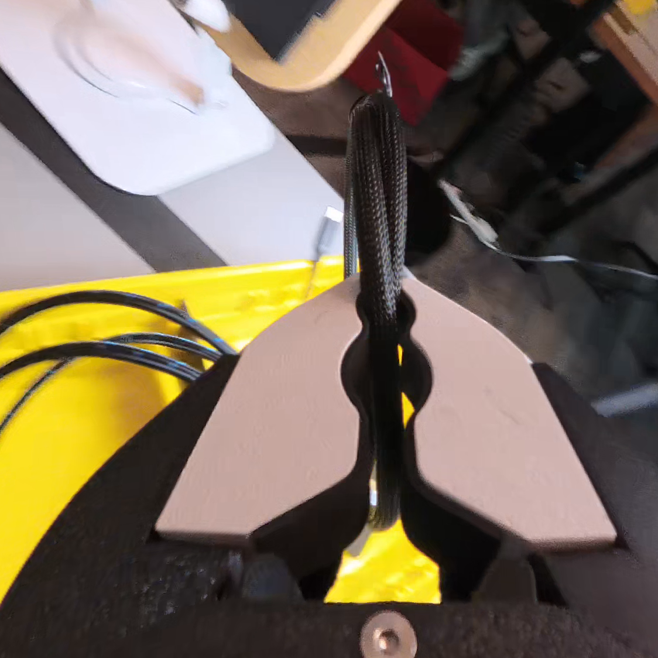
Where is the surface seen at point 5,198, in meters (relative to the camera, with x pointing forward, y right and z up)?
(0.342, -0.210, 0.088)

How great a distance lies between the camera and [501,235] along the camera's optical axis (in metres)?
1.732

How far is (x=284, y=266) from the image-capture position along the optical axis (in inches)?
11.40

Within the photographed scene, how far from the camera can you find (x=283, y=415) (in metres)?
0.084

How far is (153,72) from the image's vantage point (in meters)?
0.417

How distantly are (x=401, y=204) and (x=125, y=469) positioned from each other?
0.078m

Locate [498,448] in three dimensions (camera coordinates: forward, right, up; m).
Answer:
(0.074, 0.028, -0.019)

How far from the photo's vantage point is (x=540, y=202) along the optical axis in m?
1.940

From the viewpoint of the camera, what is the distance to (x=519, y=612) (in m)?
0.051

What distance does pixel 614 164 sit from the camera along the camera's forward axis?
2218 mm

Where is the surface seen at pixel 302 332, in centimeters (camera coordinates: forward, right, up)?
(10.4, -0.5, 0.0)

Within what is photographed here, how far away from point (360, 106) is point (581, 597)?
0.103 metres

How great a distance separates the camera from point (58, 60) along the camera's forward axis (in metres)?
0.390

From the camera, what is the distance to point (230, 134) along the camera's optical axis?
17.19 inches

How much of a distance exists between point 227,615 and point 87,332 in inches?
9.82
